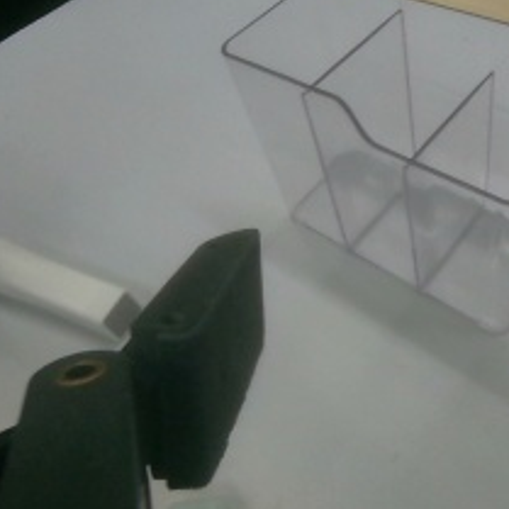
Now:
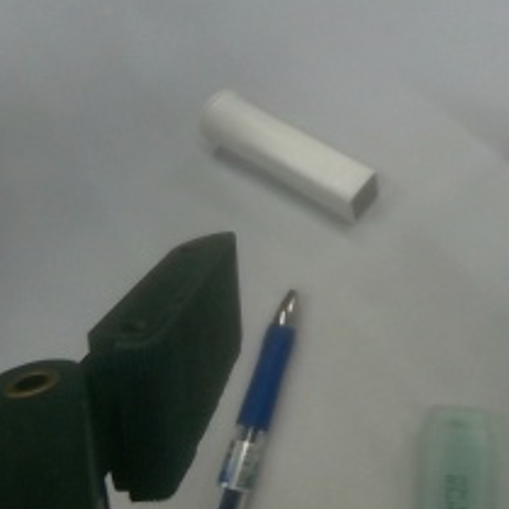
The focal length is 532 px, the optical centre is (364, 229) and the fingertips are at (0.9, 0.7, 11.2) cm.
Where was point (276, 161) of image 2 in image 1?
[36, 297]
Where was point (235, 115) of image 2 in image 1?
out of view
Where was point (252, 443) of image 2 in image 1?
out of view
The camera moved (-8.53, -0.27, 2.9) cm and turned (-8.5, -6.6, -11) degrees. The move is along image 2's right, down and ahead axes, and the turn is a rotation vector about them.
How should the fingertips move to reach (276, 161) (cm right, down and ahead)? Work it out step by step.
Match in image 1: (36, 297)
Lens distortion: small
Corrected for the turn = (36, 297) rotated by (8.5, 6.6, 11) degrees = (116, 162)
Shift in x = 116 - 276 = -160 px
Pixels from centre = 116 - 364 = -248 px
Depth = (focal length * move right - pixels from centre * move ahead) / shift = (532 * (-8.53) - (-248) * 2.9) / (-160) = (-4537.96 - (-719.2)) / (-160) = -3818.76 / (-160) = 23.9 cm
Right of the camera = (x - centre x) * depth / focal length = (276 - 364) * 23.9 / 532 = -4.0 cm
Down from the camera = (y - centre y) * depth / focal length = (161 - 229) * 23.9 / 532 = -3.1 cm
From the fingertips = (right, down, depth) - fingertips = (-4.0, -3.1, 23.9) - (0.9, 0.7, 11.2) = (-4.9, -3.8, 12.7) cm
Between the fingers? no
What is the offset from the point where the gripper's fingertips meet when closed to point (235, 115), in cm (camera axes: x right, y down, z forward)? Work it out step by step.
Match in image 1: out of view, so can't triangulate
Estimated depth ≈ 24.2 cm
Right of the camera = (x - centre x) * depth / focal length = (235 - 364) * 24.2 / 532 = -5.9 cm
Down from the camera = (y - centre y) * depth / focal length = (115 - 229) * 24.2 / 532 = -5.2 cm
From the fingertips = (right, down, depth) - fingertips = (-5.9, -5.2, 24.2) - (0.9, 0.7, 11.2) = (-6.8, -5.9, 13.0) cm
Between the fingers? no
